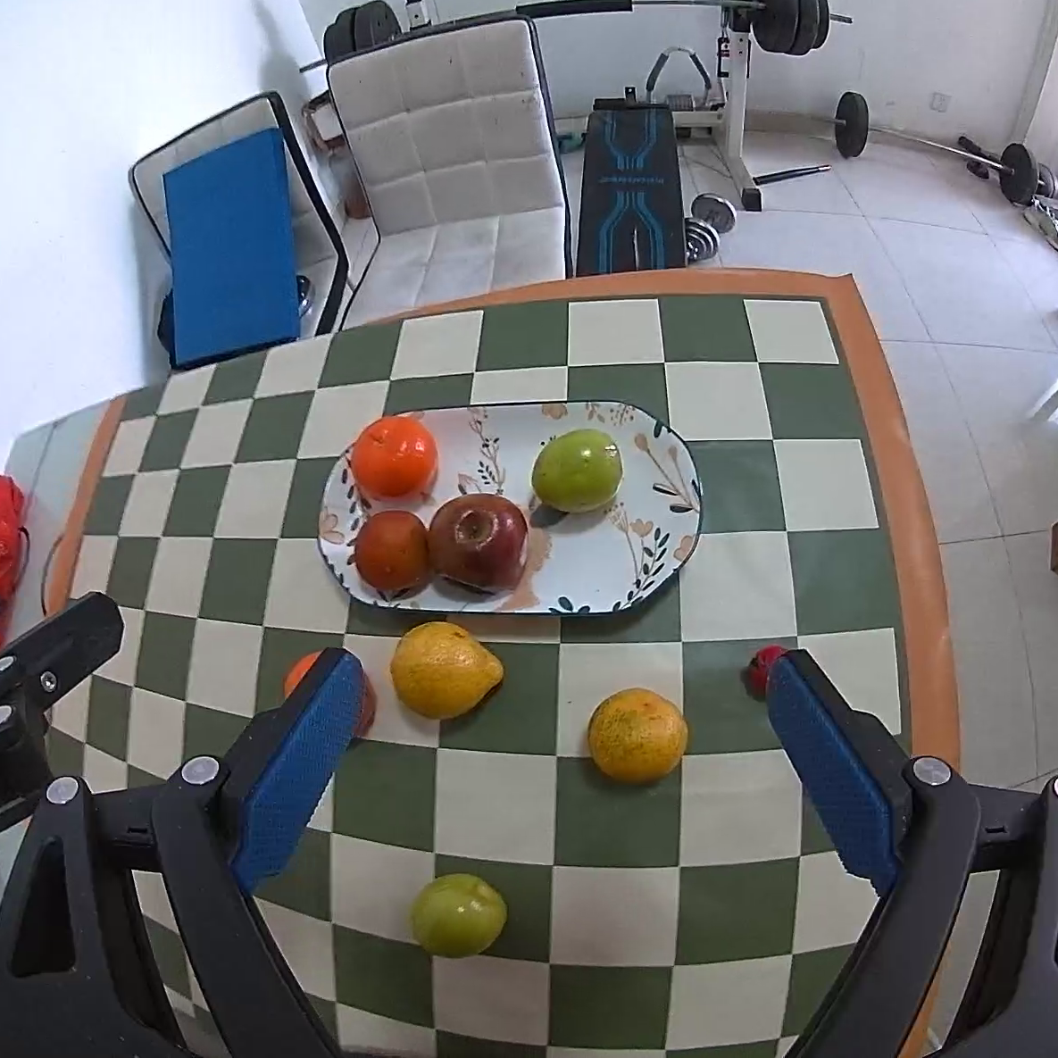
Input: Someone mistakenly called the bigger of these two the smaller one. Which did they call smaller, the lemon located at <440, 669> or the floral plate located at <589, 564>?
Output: the floral plate
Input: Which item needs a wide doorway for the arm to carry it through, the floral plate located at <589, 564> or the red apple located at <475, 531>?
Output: the floral plate
